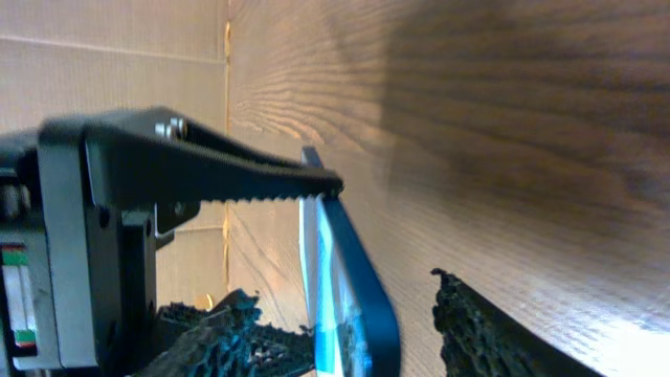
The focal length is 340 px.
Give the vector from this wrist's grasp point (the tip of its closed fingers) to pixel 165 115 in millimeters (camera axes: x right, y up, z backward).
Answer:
(-59, 60, -26)

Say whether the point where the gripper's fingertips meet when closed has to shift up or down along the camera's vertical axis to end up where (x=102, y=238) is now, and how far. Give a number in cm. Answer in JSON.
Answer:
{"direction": "up", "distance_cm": 2.1}

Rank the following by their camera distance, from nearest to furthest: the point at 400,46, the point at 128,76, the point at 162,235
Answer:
1. the point at 162,235
2. the point at 400,46
3. the point at 128,76

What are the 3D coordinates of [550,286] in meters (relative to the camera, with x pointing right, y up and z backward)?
(0.089, -0.041, -0.138)

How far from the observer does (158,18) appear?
0.676m

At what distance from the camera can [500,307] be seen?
6.24 inches

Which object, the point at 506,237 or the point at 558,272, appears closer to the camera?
the point at 558,272

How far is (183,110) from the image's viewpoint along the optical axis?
0.725 meters

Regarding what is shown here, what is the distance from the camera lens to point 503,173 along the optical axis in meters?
0.156

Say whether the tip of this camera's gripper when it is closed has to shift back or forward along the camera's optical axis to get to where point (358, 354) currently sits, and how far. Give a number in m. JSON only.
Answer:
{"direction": "back", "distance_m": 0.027}

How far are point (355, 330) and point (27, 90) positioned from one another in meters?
0.806

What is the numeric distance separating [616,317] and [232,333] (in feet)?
0.423

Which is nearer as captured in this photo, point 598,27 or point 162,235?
point 598,27

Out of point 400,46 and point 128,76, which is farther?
point 128,76

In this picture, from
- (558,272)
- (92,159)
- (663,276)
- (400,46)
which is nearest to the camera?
(92,159)

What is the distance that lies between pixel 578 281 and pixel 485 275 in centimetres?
4.3

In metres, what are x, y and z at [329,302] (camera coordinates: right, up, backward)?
(-0.001, -0.035, -0.105)

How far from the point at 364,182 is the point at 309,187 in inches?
5.86

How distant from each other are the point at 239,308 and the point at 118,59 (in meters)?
0.748

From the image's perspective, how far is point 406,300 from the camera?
8.74 inches

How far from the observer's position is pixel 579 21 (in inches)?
4.92

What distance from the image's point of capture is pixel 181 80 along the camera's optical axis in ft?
2.337

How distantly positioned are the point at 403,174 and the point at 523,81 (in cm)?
9.1

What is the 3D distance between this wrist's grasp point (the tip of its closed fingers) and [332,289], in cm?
0.6

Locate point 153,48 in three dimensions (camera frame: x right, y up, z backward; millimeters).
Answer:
(-360, 279, -681)

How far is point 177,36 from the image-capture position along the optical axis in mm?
695

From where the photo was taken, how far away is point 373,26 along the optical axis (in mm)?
247
